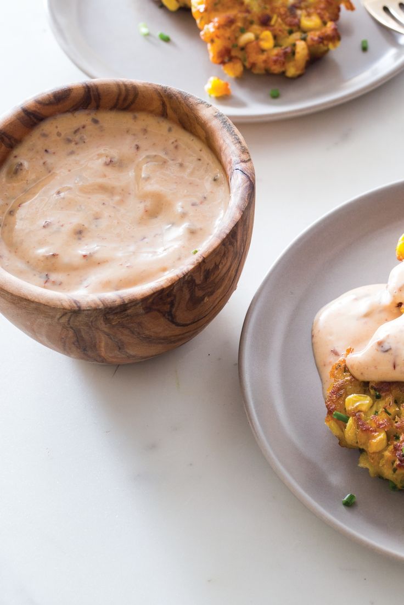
What is the distance between the camera and the corn kernel at (297, 60)? I need it in centimeters. Roughly is fine. Answer in JSON. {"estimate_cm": 36}
